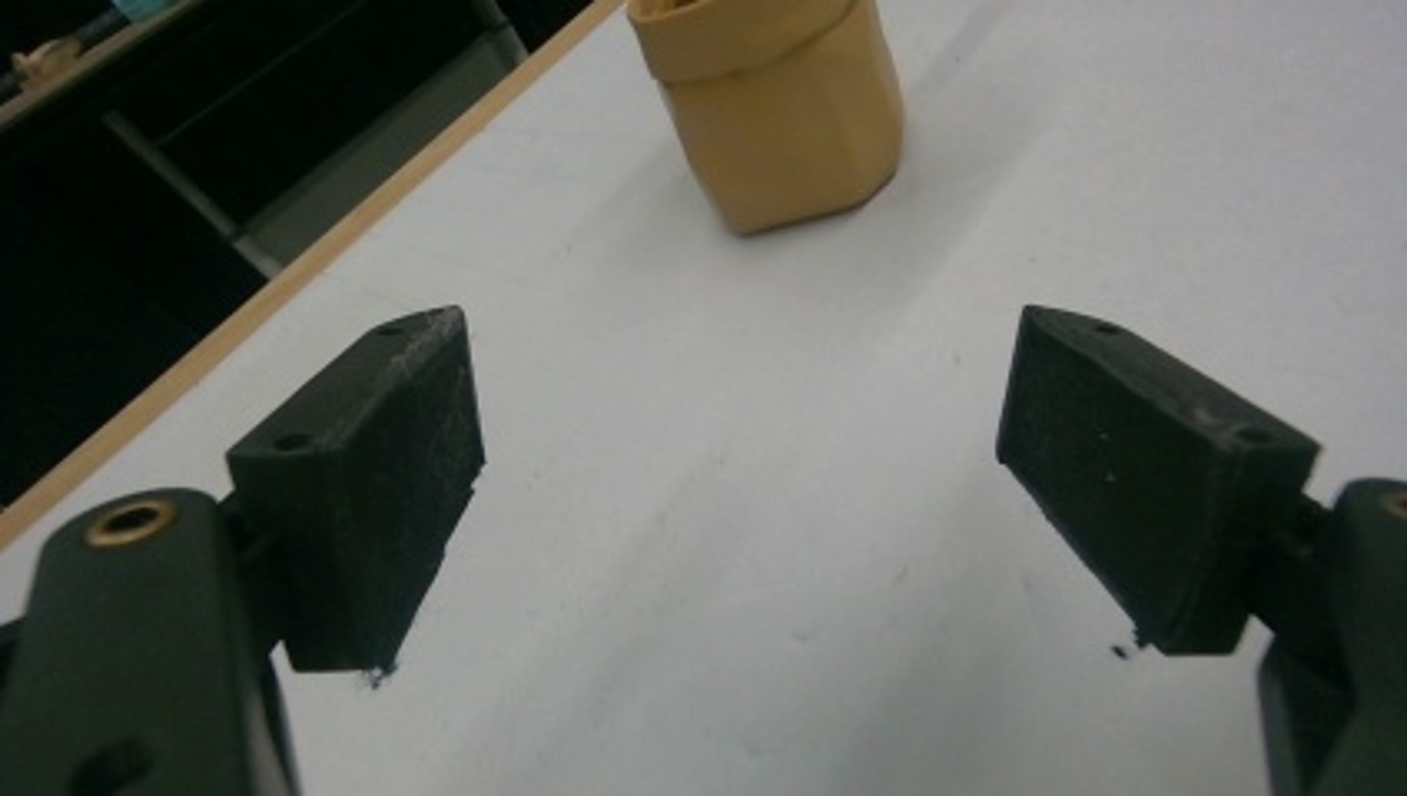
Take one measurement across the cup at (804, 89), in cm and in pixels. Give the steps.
Real span ≈ 6.7 cm
Endpoints: (675, 121), (894, 67)
Apparent span = √((894 - 675)² + (121 - 67)²) = 226 px
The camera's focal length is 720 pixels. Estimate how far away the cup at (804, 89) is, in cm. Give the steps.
Depth = focal length × real span / apparent span = 720 × 6.7 / 226 = 21.3 cm
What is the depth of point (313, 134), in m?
1.486
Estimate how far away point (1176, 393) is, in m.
0.078
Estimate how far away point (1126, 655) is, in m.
0.124
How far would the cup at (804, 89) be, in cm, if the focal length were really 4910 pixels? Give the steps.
Depth = focal length × real span / apparent span = 4910 × 6.7 / 226 = 145.6 cm
